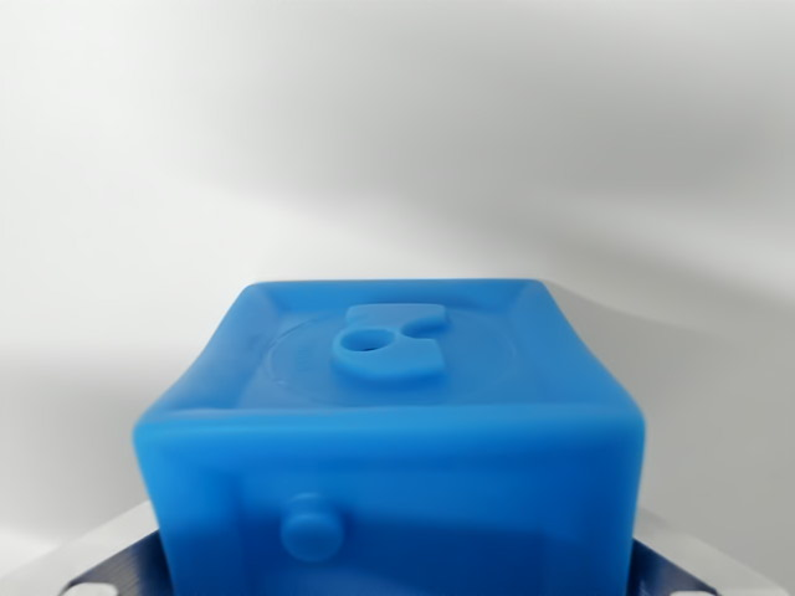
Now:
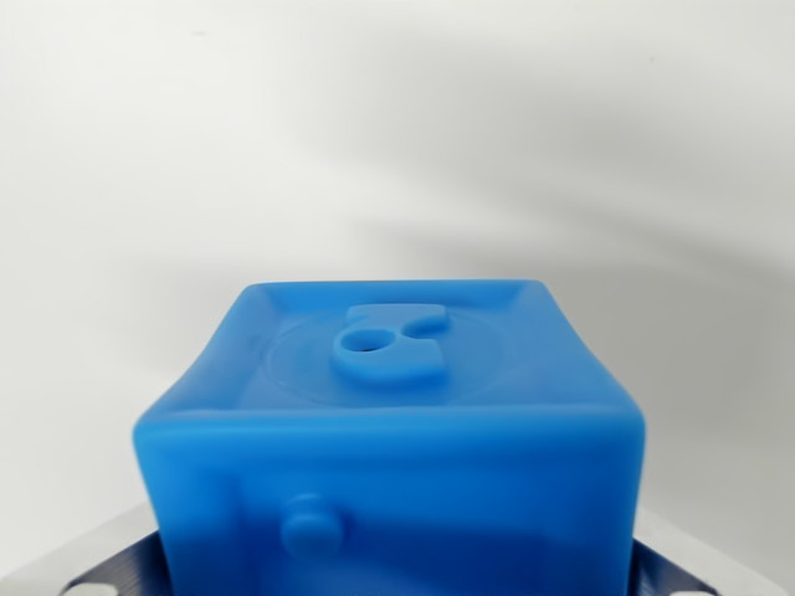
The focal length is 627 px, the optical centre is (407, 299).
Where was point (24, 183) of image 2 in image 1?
out of view
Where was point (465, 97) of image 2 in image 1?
[526, 74]
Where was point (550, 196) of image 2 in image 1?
[672, 251]
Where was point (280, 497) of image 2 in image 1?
moved
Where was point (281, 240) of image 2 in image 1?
[199, 325]
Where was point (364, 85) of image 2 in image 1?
[341, 51]
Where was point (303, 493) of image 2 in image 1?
moved
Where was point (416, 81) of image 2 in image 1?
[437, 44]
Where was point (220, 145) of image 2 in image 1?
[82, 163]
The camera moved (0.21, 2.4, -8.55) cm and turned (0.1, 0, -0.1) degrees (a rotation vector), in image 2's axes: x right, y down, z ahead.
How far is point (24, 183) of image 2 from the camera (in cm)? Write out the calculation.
In image 1: out of view, so can't triangulate
Depth ~ 19.6 cm
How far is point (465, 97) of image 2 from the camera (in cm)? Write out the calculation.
In image 1: (526, 74)
Lens distortion: small
Without the rotation = (526, 74) rotated by (-0.1, 0, 0.1) degrees = (526, 75)
Parallax in x = 526 - 465 = 61 px
Pixels from centre = 526 - 407 = 119 px
Depth = (focal length * move right - pixels from centre * move ahead) / parallax = (627 * 0.21 - 119 * (-8.55)) / 61 = (131.67 - (-1017.45)) / 61 = 1149.12 / 61 = 18.8 cm
